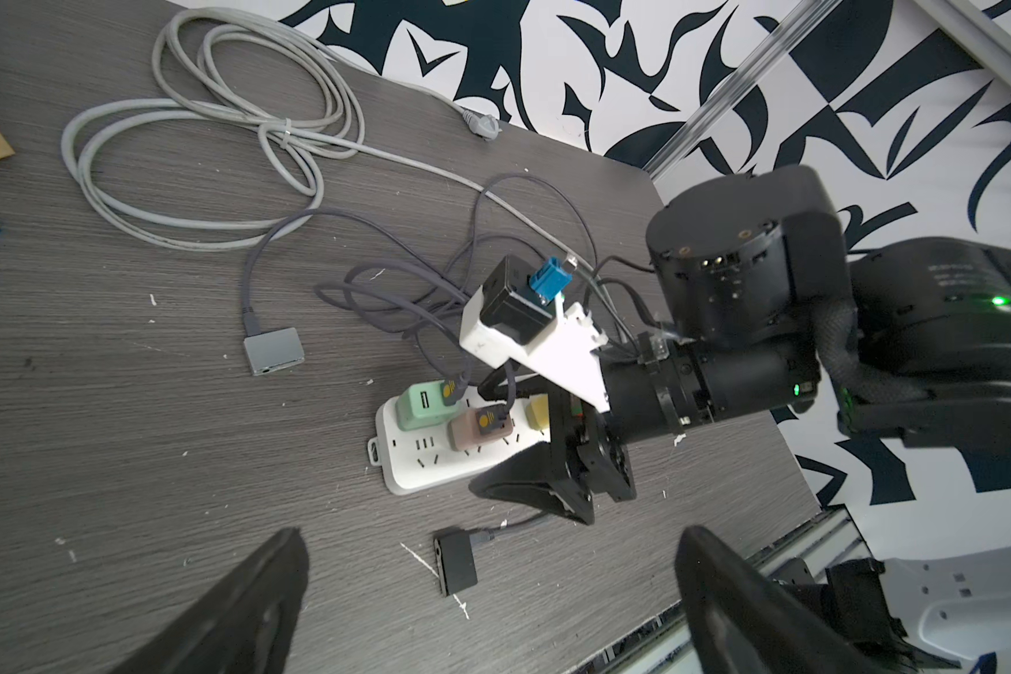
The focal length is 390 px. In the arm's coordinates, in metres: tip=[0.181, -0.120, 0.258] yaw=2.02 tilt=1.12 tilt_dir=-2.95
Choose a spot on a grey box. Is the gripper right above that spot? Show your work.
Grey box: pixel (276, 352)
Where the gripper would land: (324, 590)
Offset right in the image: about -0.074 m
Offset up in the image: about 0.155 m
Image right, in the arm's axes = (cos(yaw), sin(yaw)) = (cos(2.02), sin(2.02)) = (-0.434, 0.901)
Image up, in the arm's axes = (-sin(yaw), cos(yaw)) = (-0.901, -0.434)
Move = offset right * image right + offset up * image up = -0.074 * (-0.434, 0.901) + 0.155 * (-0.901, -0.434) = (-0.108, -0.134) m
New position = tip + move = (0.181, -0.120) + (-0.108, -0.134) = (0.073, -0.254) m
Distance to move = sqrt((-0.108)^2 + (-0.134)^2) = 0.172 m
Lined up (within 0.02 m)? 0.172 >= 0.02, so no
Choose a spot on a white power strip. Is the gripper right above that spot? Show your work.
White power strip: pixel (418, 460)
Where the gripper would land: (324, 590)
Offset right in the image: about 0.049 m
Offset up in the image: about 0.084 m
Image right, in the arm's axes = (cos(yaw), sin(yaw)) = (cos(2.02), sin(2.02)) = (-0.434, 0.901)
Image up, in the arm's axes = (-sin(yaw), cos(yaw)) = (-0.901, -0.434)
Move = offset right * image right + offset up * image up = 0.049 * (-0.434, 0.901) + 0.084 * (-0.901, -0.434) = (-0.097, 0.008) m
New position = tip + move = (0.181, -0.120) + (-0.097, 0.008) = (0.084, -0.112) m
Distance to move = sqrt((-0.097)^2 + 0.008^2) = 0.097 m
Lined up (within 0.02 m)? 0.097 >= 0.02, so no
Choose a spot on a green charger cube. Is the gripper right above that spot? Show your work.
Green charger cube: pixel (422, 409)
Where the gripper would land: (324, 590)
Offset right in the image: about 0.036 m
Offset up in the image: about 0.108 m
Image right, in the arm's axes = (cos(yaw), sin(yaw)) = (cos(2.02), sin(2.02)) = (-0.434, 0.901)
Image up, in the arm's axes = (-sin(yaw), cos(yaw)) = (-0.901, -0.434)
Move = offset right * image right + offset up * image up = 0.036 * (-0.434, 0.901) + 0.108 * (-0.901, -0.434) = (-0.113, -0.014) m
New position = tip + move = (0.181, -0.120) + (-0.113, -0.014) = (0.068, -0.134) m
Distance to move = sqrt((-0.113)^2 + (-0.014)^2) = 0.114 m
Lined up (within 0.02 m)? 0.114 >= 0.02, so no
